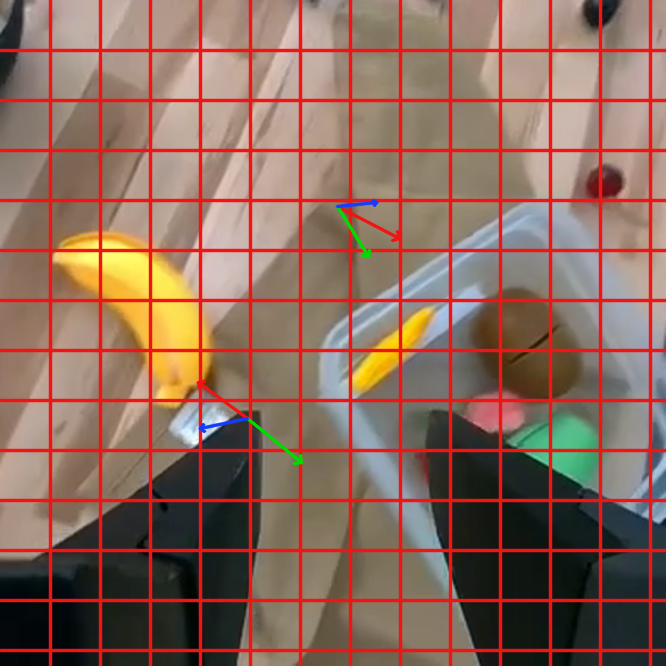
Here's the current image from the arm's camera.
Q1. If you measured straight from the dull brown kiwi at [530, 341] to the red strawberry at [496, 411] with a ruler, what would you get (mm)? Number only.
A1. 43

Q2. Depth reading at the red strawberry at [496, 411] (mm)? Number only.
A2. 331

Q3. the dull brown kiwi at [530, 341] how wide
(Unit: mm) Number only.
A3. 49

